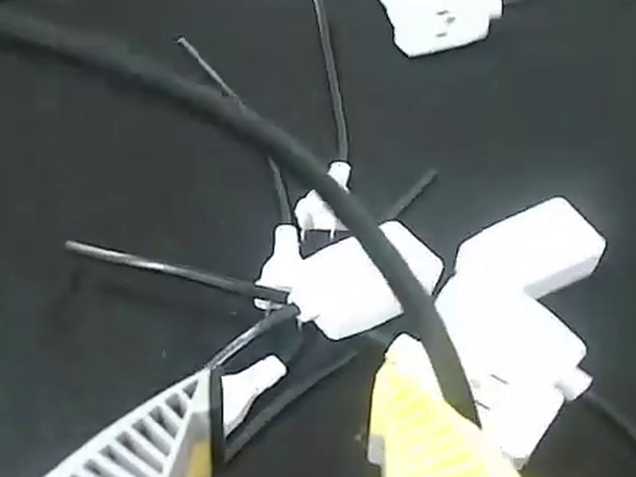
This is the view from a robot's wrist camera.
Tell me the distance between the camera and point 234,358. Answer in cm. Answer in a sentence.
The picture puts point 234,358 at a depth of 24.5cm.
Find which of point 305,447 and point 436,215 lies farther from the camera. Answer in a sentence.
Comparing how far point 305,447 and point 436,215 are from the camera, the farther is point 436,215.
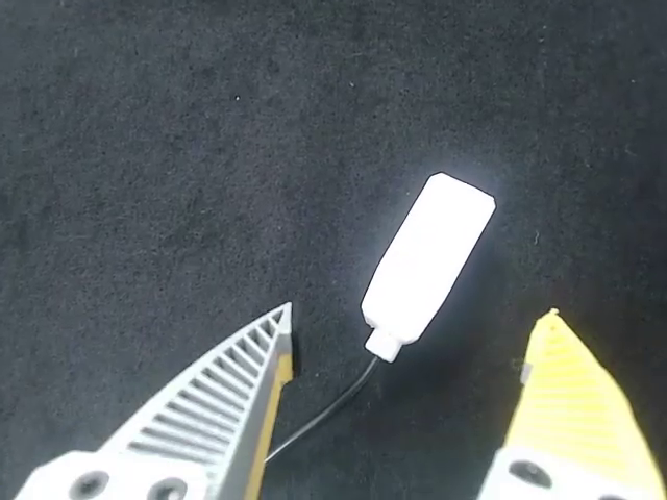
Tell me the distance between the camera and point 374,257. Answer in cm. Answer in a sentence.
The picture puts point 374,257 at a depth of 16.4cm.
